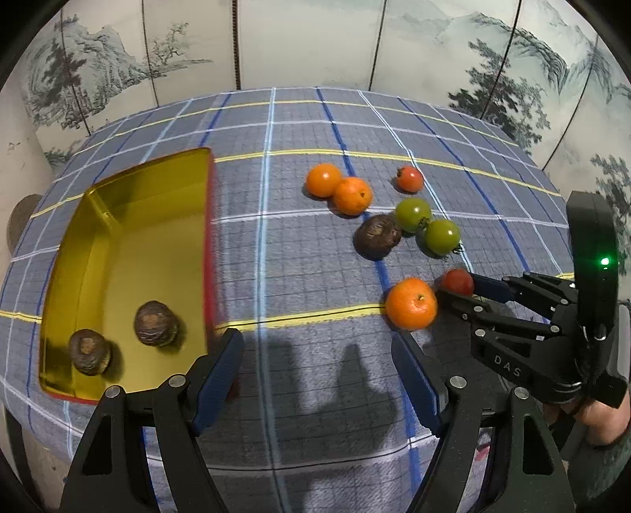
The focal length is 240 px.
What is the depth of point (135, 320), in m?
0.141
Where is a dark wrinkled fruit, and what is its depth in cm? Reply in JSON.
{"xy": [378, 236], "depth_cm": 19.7}
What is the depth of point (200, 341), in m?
0.161
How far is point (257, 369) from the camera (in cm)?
15.6
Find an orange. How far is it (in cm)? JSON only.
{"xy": [410, 302], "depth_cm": 15.9}
